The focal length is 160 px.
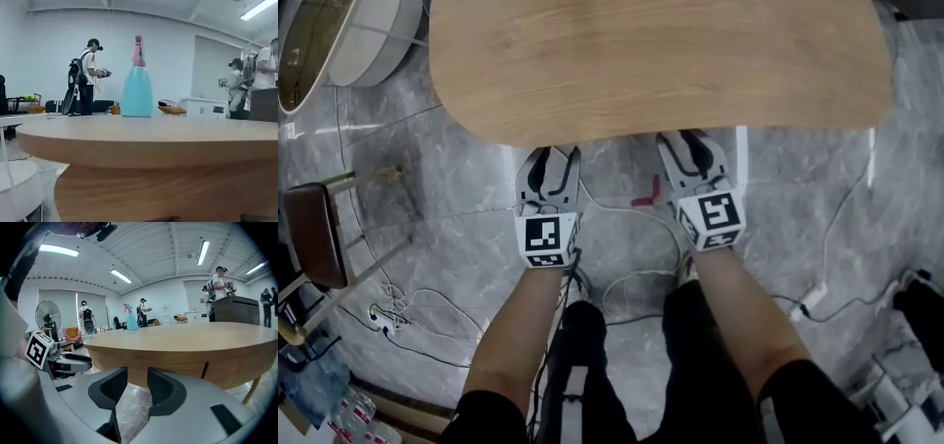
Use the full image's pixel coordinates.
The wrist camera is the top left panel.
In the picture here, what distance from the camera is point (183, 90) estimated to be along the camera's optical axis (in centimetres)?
357.6

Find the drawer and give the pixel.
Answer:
(191,194)

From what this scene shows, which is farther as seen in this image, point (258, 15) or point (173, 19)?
point (173, 19)

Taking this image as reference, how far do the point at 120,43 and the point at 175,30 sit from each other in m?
1.26

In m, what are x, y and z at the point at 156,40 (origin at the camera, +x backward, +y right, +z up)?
(-3.566, 0.307, 1.580)

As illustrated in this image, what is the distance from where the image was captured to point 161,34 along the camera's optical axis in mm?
3568

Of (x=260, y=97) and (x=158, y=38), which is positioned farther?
(x=158, y=38)

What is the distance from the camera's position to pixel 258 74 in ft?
4.81

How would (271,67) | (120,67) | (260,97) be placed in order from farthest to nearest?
(120,67) > (271,67) > (260,97)

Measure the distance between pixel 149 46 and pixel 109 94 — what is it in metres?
1.33

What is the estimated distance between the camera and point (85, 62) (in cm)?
254.1

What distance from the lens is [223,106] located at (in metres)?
3.16

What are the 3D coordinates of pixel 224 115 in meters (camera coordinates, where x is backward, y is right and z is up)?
(-3.146, 1.868, -0.039)

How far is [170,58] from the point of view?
3.58 meters

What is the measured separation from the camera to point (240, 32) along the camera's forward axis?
3.41m

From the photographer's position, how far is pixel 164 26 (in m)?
3.57

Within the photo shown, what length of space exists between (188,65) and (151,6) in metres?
1.57

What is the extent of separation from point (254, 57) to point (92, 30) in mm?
3239
